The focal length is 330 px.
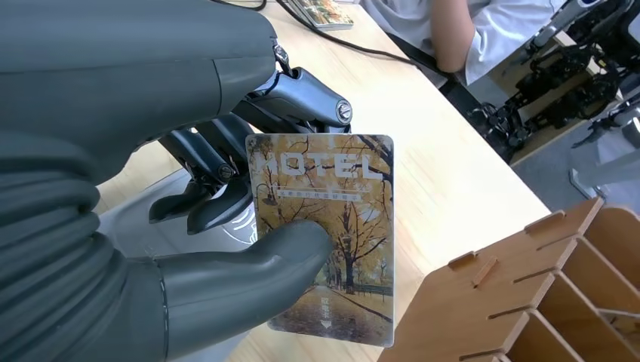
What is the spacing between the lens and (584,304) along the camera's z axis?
14.7 centimetres

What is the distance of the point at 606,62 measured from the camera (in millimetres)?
1562

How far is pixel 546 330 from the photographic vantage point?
0.442ft

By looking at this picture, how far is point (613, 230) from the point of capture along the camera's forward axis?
0.165 m

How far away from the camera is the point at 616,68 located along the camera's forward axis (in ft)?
5.070

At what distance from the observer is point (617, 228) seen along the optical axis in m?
0.164

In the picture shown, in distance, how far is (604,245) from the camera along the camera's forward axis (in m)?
0.168
